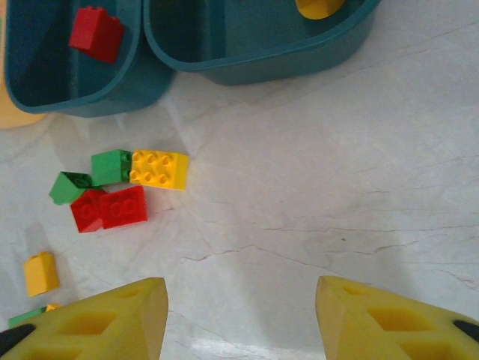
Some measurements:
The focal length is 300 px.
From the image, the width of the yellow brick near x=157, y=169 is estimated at 3.0cm.
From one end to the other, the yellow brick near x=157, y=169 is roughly 5.1cm.
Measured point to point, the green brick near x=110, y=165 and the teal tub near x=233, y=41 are 16.2cm apart.
